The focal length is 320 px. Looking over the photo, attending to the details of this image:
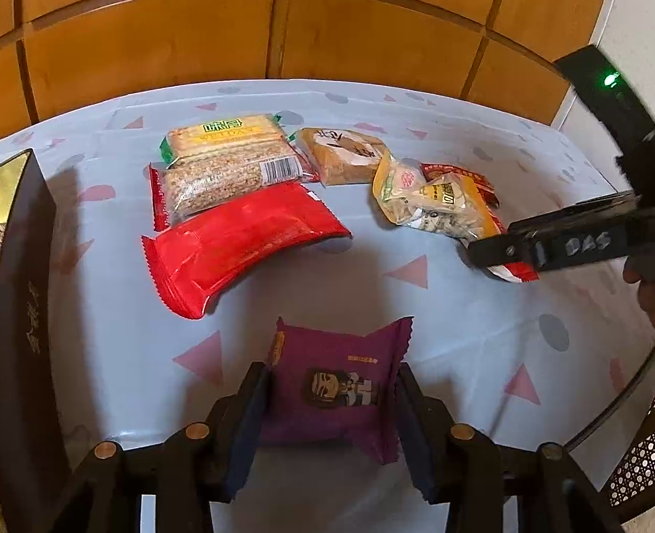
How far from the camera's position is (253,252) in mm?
156

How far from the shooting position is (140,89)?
0.35 meters

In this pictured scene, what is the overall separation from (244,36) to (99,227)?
0.35 m

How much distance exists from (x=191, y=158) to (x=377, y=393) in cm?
20.0

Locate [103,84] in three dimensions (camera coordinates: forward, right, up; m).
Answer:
(0.313, -0.313, 0.262)

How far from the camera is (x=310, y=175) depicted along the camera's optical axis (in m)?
0.22

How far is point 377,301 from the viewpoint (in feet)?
0.56

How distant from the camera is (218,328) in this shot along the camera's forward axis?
14.4cm

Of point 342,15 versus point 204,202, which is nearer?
point 204,202

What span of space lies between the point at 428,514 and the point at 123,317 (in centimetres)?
16.8

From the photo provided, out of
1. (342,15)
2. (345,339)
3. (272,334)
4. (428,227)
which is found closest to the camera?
(345,339)

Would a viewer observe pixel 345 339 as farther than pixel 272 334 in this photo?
No

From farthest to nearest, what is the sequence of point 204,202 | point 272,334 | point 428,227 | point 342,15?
point 342,15
point 428,227
point 204,202
point 272,334

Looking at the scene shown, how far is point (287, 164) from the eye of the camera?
0.20m

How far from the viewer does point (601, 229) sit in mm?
98

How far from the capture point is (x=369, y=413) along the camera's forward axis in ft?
0.32

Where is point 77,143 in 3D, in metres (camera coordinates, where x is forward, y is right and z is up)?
(0.234, -0.253, 0.129)

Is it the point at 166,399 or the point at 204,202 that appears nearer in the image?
the point at 166,399

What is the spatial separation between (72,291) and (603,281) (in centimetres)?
43.9

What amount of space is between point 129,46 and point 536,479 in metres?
0.53

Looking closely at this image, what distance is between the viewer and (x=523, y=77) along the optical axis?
1.741ft

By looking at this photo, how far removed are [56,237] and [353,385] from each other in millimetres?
210

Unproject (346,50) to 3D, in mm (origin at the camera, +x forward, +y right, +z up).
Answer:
(416, 29, 337)
